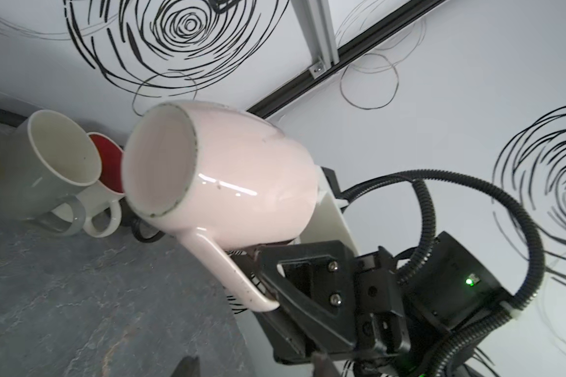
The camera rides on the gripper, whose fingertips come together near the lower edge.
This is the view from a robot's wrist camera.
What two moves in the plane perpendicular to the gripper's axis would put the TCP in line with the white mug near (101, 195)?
Left 185 millimeters, down 105 millimeters.
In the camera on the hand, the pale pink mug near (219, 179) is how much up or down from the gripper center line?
Up 22 millimeters.
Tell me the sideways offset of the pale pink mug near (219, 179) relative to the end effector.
Left 17 millimeters.
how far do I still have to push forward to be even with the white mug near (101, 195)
280 millimeters.
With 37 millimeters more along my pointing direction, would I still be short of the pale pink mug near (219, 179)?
Yes.
